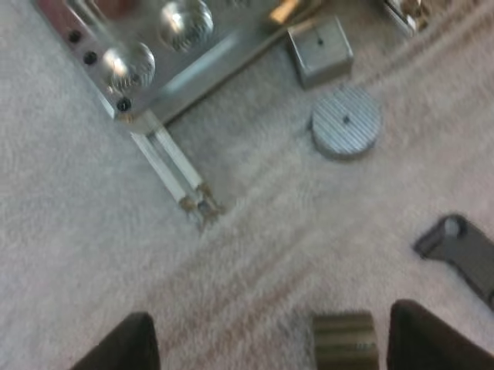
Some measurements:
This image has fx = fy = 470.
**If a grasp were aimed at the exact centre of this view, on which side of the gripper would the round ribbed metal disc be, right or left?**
right

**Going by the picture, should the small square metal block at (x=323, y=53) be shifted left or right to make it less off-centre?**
left

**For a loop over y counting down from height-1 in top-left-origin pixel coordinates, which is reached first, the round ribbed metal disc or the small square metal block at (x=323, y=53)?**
the round ribbed metal disc

